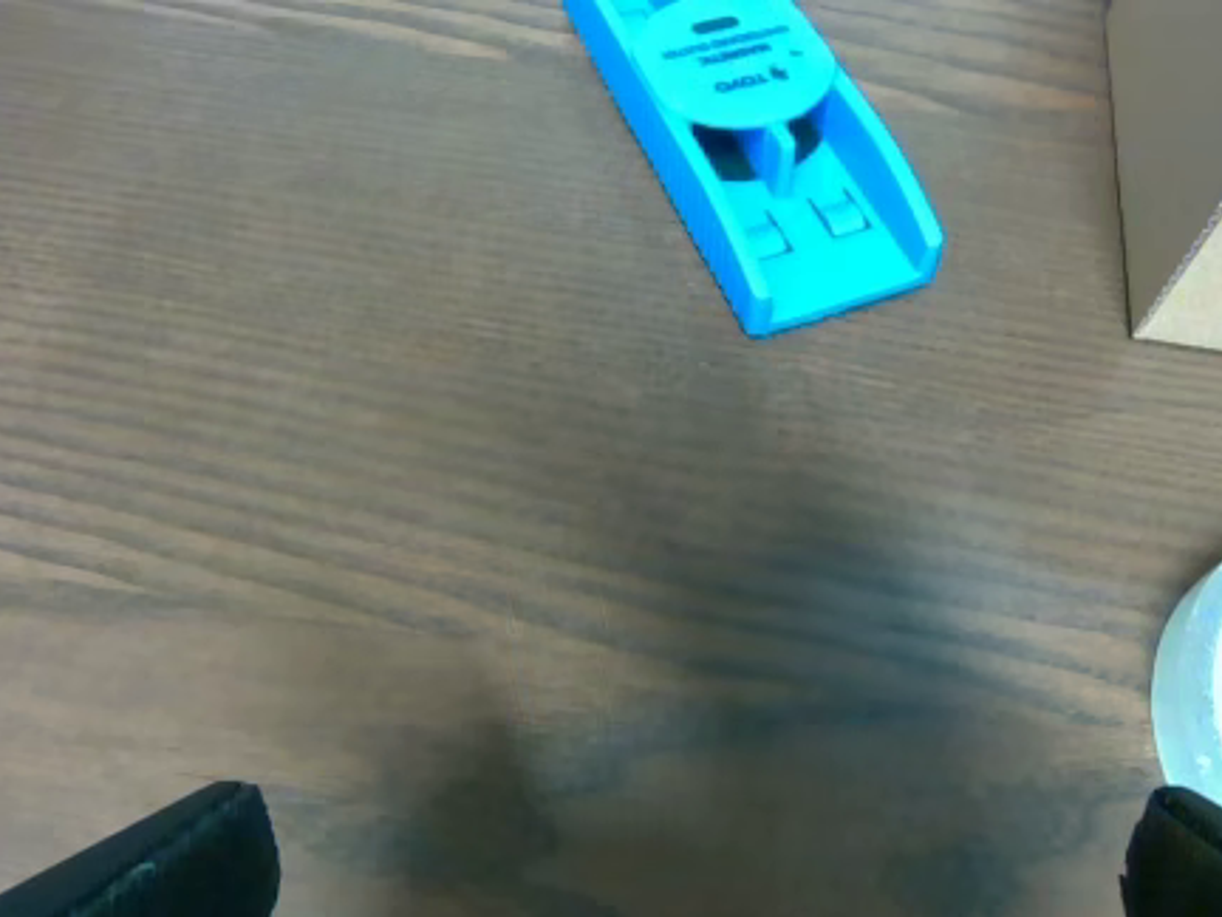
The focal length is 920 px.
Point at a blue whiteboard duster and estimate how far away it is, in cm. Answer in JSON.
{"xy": [784, 171], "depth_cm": 23.4}
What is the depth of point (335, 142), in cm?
25.1
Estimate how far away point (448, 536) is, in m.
0.197
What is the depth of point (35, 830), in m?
0.166
